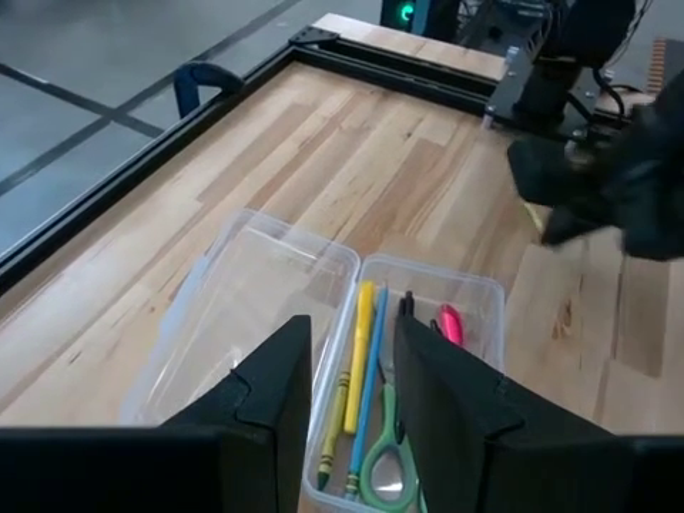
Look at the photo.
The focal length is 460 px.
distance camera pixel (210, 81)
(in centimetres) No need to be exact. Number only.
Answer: 64
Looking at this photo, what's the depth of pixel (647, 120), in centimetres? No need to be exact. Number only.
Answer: 34
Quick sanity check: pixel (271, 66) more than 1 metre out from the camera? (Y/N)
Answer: N.
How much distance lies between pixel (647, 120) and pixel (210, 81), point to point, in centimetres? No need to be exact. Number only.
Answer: 53
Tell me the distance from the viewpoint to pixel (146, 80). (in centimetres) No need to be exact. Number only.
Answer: 250
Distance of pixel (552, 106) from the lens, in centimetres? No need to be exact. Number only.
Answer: 62
